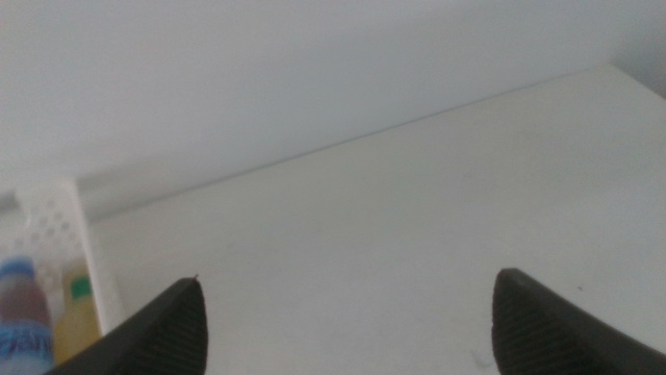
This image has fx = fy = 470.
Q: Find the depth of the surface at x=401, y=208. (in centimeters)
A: Roughly 64.0 cm
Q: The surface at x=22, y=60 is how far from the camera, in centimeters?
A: Roughly 47.5 cm
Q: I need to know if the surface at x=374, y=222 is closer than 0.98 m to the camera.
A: Yes
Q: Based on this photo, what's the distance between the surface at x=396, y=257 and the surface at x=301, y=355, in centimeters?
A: Roughly 16.8 cm
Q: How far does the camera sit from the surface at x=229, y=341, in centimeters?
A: Roughly 51.4 cm
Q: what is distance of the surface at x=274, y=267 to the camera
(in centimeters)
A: Roughly 58.0 cm
